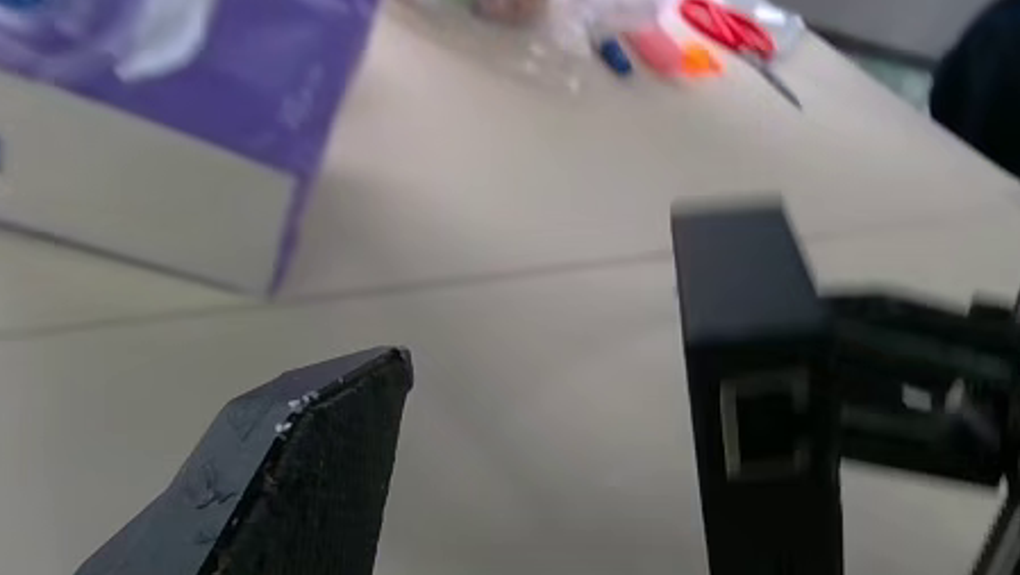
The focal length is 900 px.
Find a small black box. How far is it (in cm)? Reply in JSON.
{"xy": [755, 314], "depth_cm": 13.9}
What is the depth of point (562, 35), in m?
0.482
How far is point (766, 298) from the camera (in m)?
0.143
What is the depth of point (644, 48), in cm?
54.6
